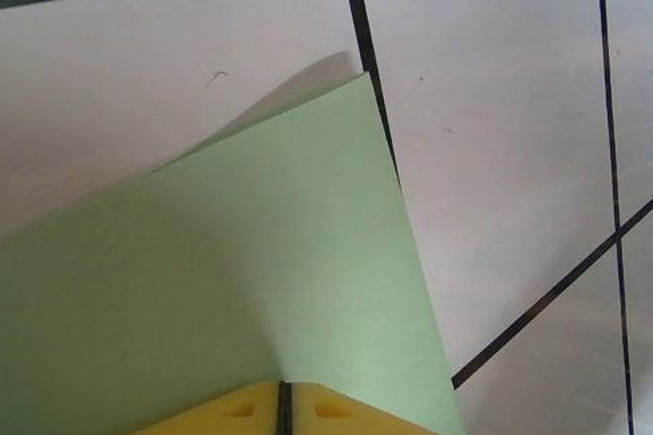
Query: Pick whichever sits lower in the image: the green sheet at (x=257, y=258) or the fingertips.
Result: the fingertips
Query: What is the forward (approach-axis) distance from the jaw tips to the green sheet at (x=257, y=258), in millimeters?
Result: 8 mm
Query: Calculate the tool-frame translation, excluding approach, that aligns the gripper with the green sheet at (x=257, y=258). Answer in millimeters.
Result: left: 5 mm, up: 26 mm
